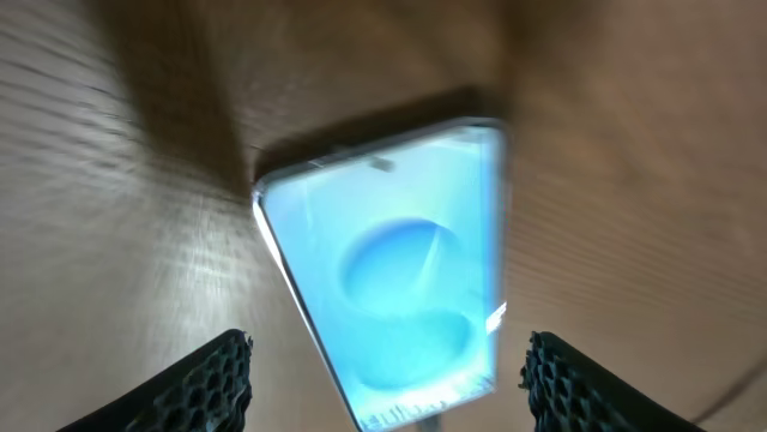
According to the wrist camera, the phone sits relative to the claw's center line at 1.9 cm up.
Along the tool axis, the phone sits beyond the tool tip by 3.8 cm.
